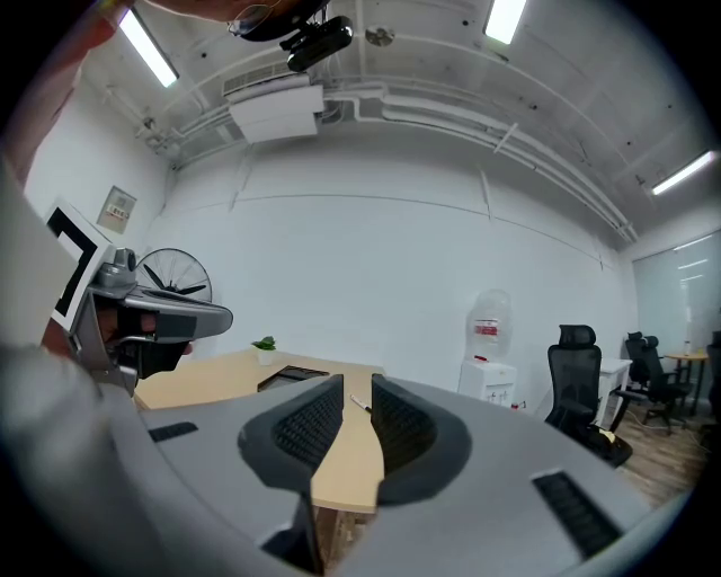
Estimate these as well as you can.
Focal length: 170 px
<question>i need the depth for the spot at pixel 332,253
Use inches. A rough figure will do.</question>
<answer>50 inches</answer>
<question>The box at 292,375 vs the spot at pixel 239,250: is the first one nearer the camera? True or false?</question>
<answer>True</answer>
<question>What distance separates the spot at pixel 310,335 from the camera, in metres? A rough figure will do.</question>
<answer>1.19 metres</answer>
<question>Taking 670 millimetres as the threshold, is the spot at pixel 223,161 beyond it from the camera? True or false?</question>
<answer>True</answer>
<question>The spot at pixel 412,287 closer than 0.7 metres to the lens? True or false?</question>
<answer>False</answer>
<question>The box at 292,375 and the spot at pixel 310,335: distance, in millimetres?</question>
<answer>604 millimetres</answer>
